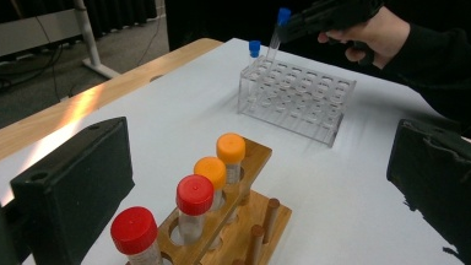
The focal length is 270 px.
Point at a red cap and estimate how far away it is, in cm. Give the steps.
Location: (134, 225)
Edges: (126, 210), (142, 250)
Size in the image = √((142 - 126)² + (250 - 210)²) = 43 px
True size ≈ 2.1 cm
Depth = focal length · true size / size in the image = 270 · 2.1 / 43 = 13.2 cm
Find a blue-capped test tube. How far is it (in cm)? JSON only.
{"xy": [283, 15], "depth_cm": 37.2}
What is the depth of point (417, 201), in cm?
7.8
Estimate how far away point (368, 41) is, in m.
0.357
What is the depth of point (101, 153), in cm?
7.3
